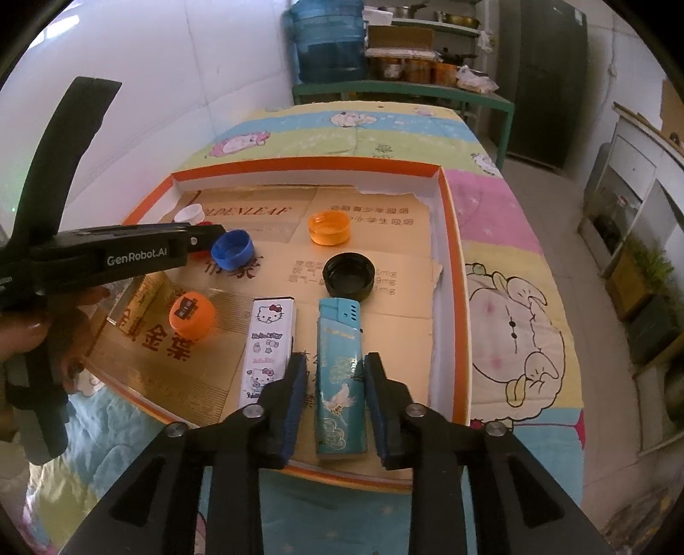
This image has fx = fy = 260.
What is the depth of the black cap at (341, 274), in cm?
15.5
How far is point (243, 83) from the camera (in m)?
0.483
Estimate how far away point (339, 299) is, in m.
0.142
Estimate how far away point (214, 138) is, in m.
0.445
